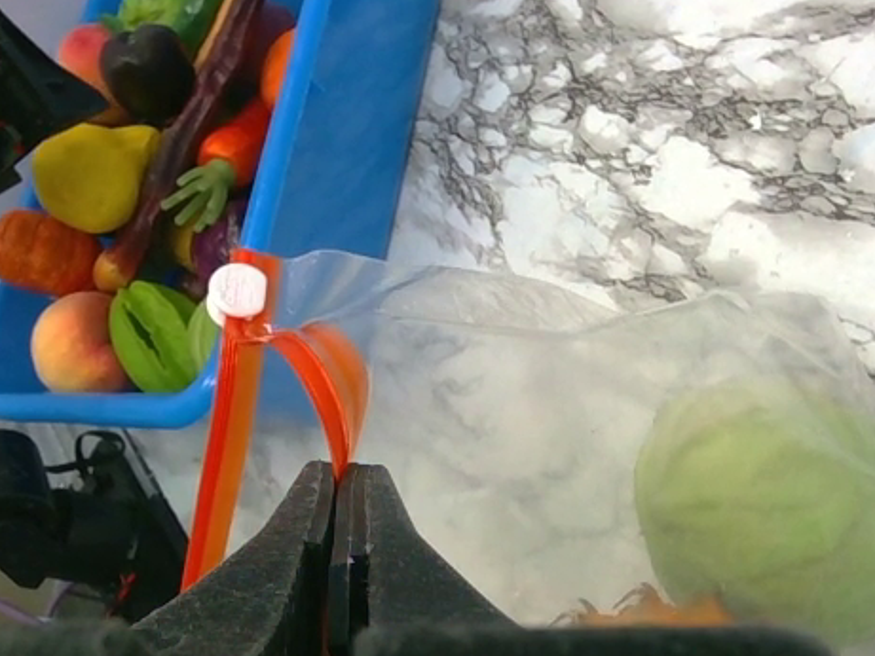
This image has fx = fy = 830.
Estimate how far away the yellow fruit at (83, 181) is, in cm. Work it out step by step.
Actual size ≈ 6.7 cm
Edges: (69, 223), (103, 127)
Size in the image = sqrt((103 - 69)^2 + (223 - 127)^2) = 102 px
Distance = focal length * actual size / size in the image = 830 * 6.7 / 102 = 54.5 cm
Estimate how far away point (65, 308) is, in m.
0.553
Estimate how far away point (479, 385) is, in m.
0.452
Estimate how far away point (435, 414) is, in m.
0.464
